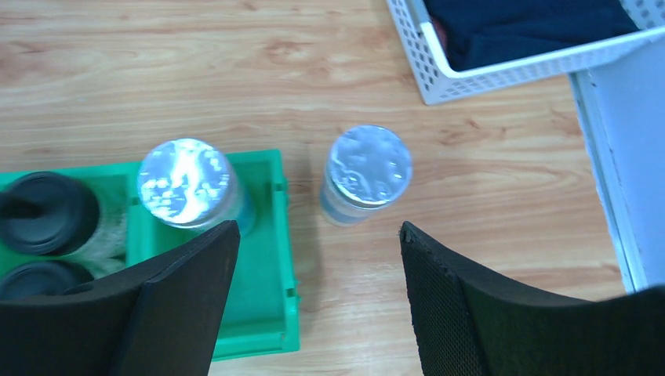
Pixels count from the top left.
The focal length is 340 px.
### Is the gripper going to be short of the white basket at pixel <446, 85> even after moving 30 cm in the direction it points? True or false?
False

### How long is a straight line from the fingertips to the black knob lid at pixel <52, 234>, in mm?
Approximately 212 mm

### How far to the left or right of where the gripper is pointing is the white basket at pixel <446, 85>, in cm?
12.5 cm right

